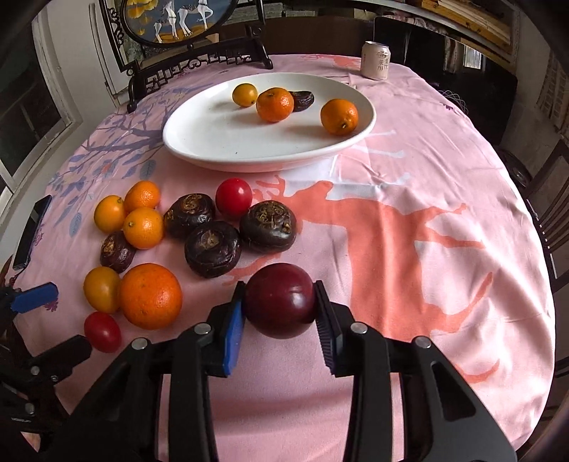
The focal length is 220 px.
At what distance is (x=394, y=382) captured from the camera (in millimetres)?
94

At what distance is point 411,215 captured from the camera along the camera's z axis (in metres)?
0.157

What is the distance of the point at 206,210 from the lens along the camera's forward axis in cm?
16.2

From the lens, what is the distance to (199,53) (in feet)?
1.299

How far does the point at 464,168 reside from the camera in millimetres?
188

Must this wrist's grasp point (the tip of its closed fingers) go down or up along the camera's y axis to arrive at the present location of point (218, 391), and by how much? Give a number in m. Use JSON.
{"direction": "down", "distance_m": 0.060}

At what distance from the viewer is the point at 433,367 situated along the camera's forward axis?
0.171 ft

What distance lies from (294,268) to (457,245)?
0.139 metres

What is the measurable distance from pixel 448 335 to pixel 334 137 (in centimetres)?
21.6

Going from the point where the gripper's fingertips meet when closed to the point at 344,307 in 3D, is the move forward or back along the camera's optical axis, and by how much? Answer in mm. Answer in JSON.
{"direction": "back", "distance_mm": 35}

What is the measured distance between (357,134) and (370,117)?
4.0 cm

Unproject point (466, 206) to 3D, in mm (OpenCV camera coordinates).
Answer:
(187, -26, 161)

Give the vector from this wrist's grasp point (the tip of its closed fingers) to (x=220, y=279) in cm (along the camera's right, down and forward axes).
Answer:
(-4.4, -0.3, 1.8)

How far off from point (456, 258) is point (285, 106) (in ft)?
0.759

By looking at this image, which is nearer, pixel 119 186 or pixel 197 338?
pixel 197 338

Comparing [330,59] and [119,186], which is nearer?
[119,186]

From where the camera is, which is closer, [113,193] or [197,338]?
[197,338]

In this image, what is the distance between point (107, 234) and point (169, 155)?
0.124m

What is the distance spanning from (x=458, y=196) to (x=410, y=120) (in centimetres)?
15.0

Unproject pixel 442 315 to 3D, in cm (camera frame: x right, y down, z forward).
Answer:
(11.2, 5.7, 11.4)

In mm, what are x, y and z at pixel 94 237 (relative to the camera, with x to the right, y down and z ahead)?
(-209, 6, 178)

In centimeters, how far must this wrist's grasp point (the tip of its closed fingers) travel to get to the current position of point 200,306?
5.9

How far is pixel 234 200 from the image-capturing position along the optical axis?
158mm

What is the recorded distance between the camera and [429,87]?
0.340m

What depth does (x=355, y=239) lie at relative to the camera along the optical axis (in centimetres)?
15.5

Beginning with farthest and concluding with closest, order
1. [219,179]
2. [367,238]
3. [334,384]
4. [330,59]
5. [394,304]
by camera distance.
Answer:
[330,59] → [219,179] → [367,238] → [394,304] → [334,384]

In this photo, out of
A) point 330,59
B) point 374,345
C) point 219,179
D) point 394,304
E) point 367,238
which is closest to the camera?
point 374,345
